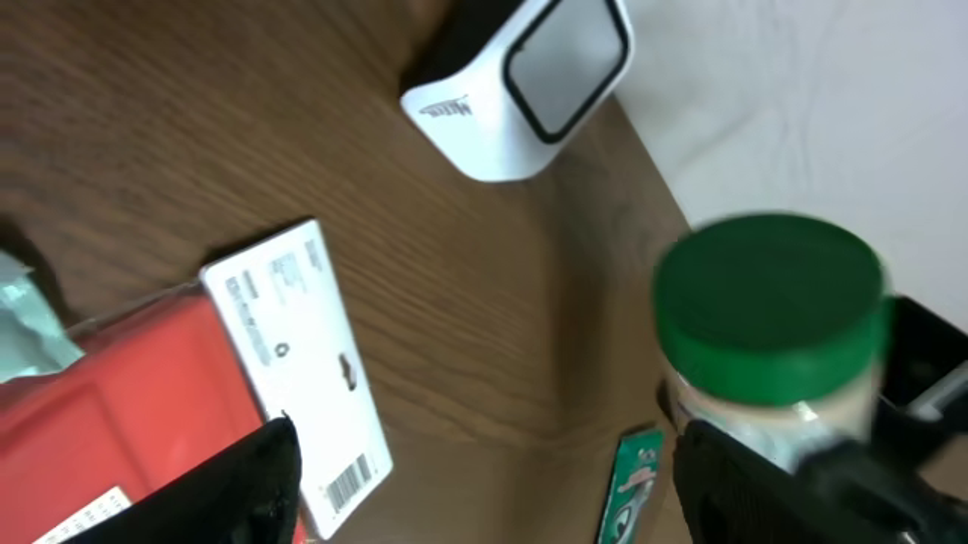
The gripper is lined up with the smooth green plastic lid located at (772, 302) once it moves eighty-five millimetres right and zero millimetres up.
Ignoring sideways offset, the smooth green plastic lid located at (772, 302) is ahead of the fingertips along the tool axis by fifty-six millimetres.
